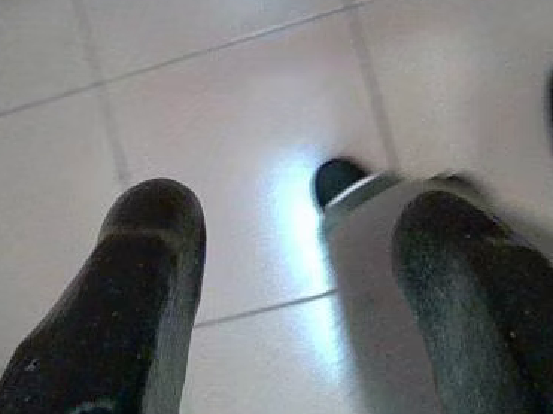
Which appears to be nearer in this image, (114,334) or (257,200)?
(114,334)

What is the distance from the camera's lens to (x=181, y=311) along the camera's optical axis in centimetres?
7.8

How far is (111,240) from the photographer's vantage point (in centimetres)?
7.7

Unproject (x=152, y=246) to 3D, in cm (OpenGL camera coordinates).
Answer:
(-1.6, -0.5, -7.5)

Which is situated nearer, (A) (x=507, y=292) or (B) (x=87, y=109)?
(A) (x=507, y=292)

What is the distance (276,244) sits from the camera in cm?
67.3

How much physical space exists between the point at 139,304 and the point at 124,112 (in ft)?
2.043

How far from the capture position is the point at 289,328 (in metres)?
0.684

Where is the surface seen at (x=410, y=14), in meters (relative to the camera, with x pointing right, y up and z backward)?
(0.142, 0.206, -0.628)

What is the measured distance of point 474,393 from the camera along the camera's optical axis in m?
0.077

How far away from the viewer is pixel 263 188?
66.8 centimetres

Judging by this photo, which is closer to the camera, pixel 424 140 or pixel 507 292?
pixel 507 292

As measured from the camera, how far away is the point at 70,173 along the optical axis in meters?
0.668

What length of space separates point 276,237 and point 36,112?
0.304m

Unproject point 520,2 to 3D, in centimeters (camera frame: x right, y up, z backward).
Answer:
(25.4, 21.4, -61.6)

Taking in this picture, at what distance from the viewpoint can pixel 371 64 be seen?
0.636 metres

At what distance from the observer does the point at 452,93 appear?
0.652m

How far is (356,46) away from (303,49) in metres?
0.057

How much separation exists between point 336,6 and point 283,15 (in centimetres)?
5.6

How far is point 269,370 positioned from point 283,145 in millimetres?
255

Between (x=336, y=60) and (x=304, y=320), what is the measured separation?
0.290 meters
